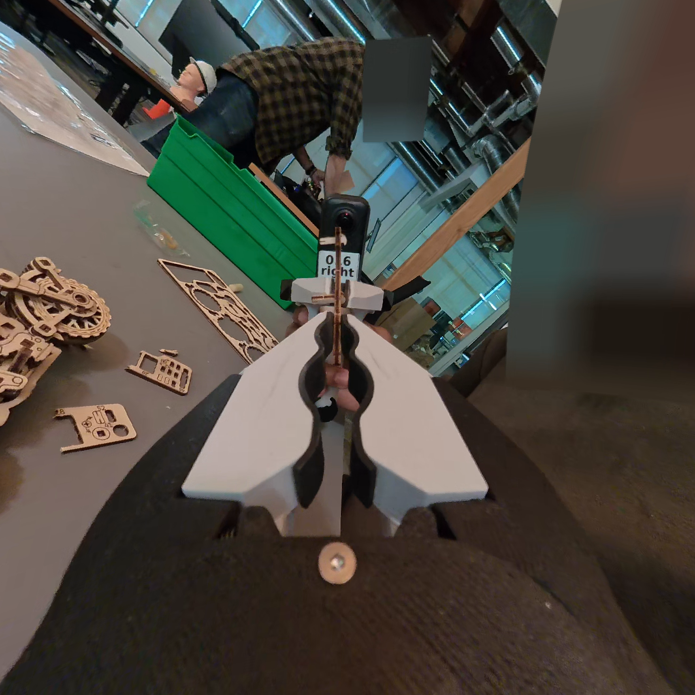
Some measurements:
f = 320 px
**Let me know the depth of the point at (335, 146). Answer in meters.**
about 1.510 meters

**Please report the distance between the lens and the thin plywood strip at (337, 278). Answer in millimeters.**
about 153 millimeters

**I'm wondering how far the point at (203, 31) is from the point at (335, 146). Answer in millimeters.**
about 4752 millimeters

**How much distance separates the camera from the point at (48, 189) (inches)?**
about 10.3 inches

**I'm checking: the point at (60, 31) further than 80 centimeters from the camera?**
yes

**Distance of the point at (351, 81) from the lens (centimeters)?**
about 139.0 centimeters

